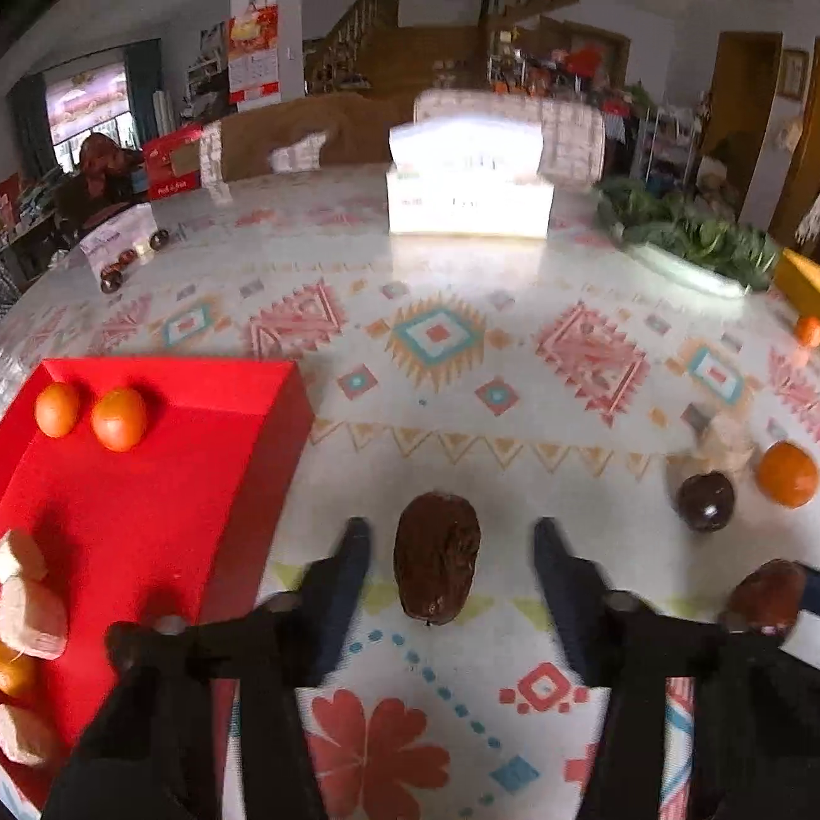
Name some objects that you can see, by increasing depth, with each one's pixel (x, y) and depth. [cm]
1. dark brown round fruit: [437, 545], 11.6 cm
2. dark brown round fruit: [705, 503], 13.1 cm
3. green leafy vegetable: [746, 255], 25.7 cm
4. white tissue box: [474, 203], 28.4 cm
5. plaid chair: [573, 133], 62.1 cm

